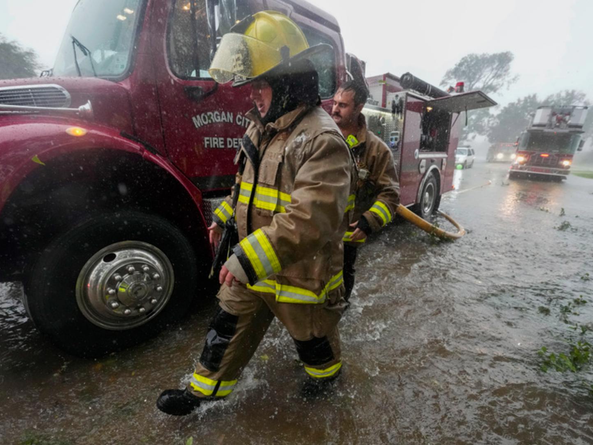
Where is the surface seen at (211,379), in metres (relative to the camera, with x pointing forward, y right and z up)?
(1.66, -0.44, -0.81)

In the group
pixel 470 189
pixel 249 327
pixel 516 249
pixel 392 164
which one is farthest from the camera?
pixel 470 189

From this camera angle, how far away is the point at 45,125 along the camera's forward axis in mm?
1714

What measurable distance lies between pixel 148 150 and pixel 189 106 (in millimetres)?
527

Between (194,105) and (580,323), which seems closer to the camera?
(194,105)

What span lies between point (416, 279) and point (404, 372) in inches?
64.8

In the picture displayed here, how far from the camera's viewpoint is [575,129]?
14.6 meters

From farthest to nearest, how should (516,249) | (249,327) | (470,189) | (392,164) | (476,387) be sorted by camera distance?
(470,189)
(516,249)
(392,164)
(476,387)
(249,327)

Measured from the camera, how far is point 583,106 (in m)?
14.8

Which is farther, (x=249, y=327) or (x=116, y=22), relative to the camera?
(x=116, y=22)

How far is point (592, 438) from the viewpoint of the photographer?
178 cm

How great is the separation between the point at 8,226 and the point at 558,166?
59.5ft

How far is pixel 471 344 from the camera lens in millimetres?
2529

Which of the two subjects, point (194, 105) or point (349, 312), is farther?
point (349, 312)

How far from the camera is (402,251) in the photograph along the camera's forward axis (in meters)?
4.59

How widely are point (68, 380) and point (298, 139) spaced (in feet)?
6.65

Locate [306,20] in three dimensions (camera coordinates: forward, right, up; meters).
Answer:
(3.28, 0.09, 2.01)

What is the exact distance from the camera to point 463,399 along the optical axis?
200 cm

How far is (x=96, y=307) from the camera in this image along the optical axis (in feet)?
6.40

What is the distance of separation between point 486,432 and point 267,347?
1.36 meters

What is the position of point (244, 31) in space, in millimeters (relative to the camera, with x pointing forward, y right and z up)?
(1609, -259, 944)

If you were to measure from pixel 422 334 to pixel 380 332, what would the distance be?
32 cm

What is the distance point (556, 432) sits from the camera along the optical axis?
70.9 inches
